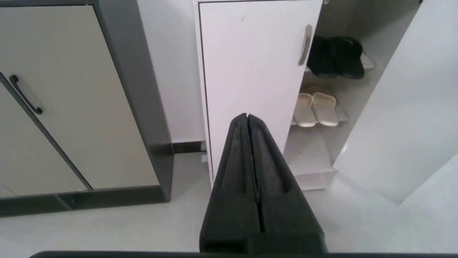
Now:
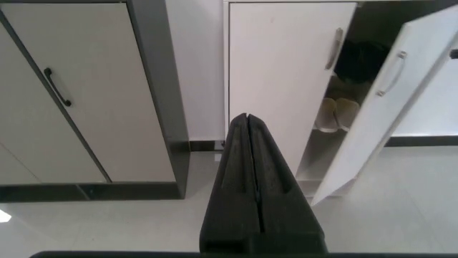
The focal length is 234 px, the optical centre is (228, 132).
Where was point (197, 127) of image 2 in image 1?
[178, 129]
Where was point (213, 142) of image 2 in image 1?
[199, 143]
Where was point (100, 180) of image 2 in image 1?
[80, 188]
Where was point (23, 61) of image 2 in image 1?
out of view
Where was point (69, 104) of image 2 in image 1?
[40, 111]
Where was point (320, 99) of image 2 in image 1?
[296, 94]
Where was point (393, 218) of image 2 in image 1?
[374, 206]
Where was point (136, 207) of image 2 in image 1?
[120, 214]
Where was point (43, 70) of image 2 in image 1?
[8, 77]
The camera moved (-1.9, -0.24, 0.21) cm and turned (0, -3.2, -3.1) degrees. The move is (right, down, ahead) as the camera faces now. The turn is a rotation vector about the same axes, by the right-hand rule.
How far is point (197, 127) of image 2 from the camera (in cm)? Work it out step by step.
Same point in image 1: (178, 129)
Lens distortion: small
With the camera's turn undone = (178, 129) rotated by (0, 3.2, 3.1) degrees = (192, 127)
Parallax in x = 192 − 197 = -5 px, too small to triangulate
Estimated depth ≈ 101.8 cm
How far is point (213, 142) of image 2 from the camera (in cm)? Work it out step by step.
Same point in image 1: (199, 143)
Lens distortion: small
With the camera's turn undone = (199, 143) rotated by (0, 3.2, 3.1) degrees = (212, 142)
Parallax in x = 212 − 213 = -1 px, too small to triangulate
Estimated depth ≈ 108.3 cm
